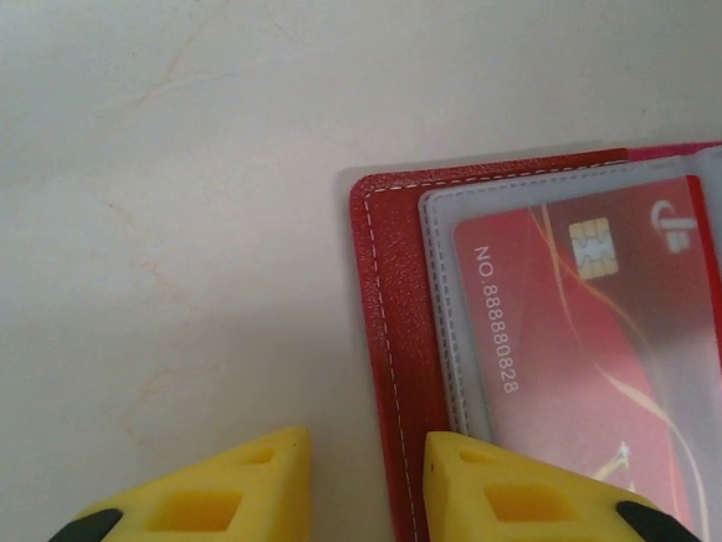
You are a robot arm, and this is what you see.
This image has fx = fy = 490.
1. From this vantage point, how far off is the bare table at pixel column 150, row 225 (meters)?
0.09 meters.
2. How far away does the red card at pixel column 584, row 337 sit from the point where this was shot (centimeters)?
Maybe 9 centimeters.
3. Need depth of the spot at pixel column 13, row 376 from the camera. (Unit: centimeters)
Somewhere near 8 centimeters.
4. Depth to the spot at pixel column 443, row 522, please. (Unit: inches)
That's 3 inches.
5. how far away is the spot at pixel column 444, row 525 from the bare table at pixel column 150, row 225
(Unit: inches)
Straight line: 3 inches.
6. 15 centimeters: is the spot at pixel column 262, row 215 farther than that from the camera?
Nope
